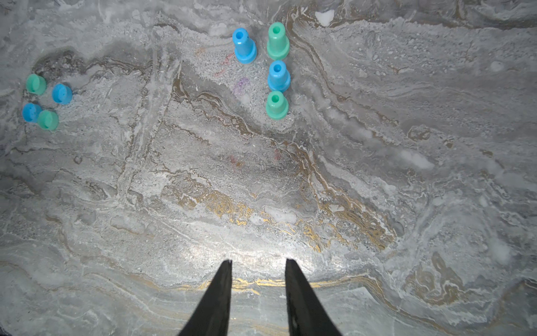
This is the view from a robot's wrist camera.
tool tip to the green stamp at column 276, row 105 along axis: 134 mm
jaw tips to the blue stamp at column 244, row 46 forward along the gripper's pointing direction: 173 mm
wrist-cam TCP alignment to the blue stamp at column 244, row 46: 19 mm to the left, 103 mm up
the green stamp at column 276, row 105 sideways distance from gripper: 14 mm to the right
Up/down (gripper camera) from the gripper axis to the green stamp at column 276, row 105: up
